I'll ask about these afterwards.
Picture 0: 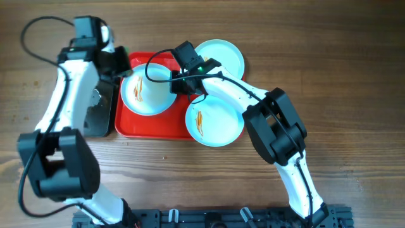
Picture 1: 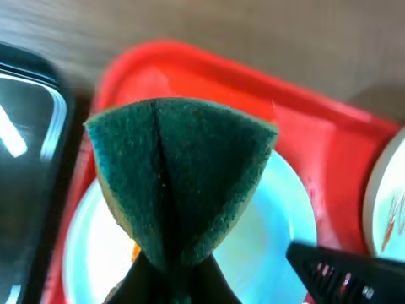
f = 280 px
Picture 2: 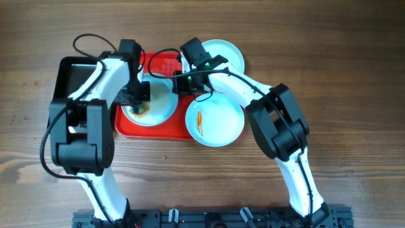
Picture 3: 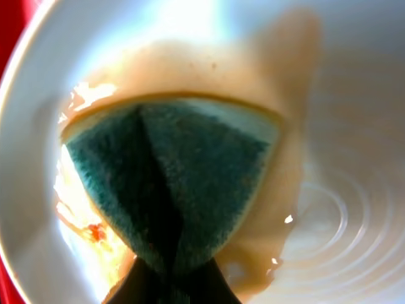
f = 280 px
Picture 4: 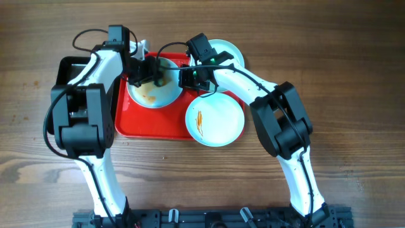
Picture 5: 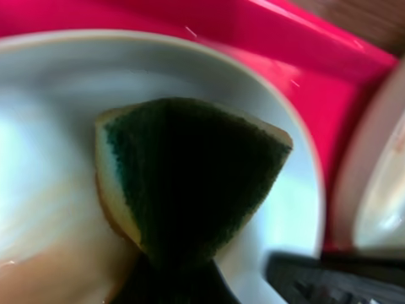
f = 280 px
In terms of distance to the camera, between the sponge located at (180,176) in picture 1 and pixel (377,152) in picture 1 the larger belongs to pixel (377,152) in picture 1.
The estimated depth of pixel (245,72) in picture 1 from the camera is 21.0cm.
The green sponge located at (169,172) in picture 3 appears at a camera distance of 7.5cm.
